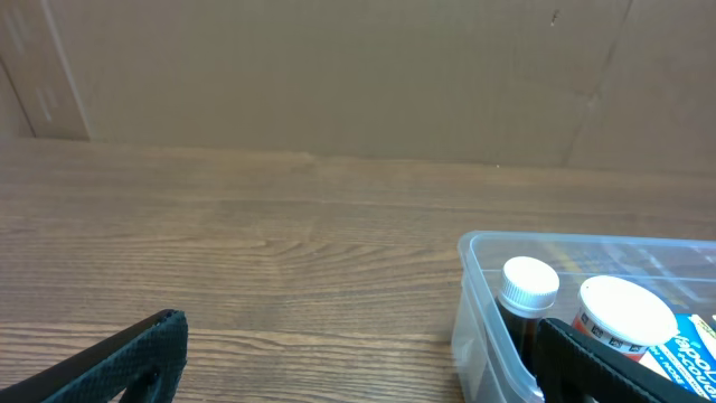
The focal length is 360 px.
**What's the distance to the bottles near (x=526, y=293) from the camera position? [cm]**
19.2

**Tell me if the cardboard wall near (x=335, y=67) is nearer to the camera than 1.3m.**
Yep.

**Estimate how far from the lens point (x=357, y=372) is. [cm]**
26.8

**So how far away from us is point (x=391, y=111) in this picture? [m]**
0.581

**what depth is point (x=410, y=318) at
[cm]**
31.7

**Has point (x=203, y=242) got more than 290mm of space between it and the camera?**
Yep.

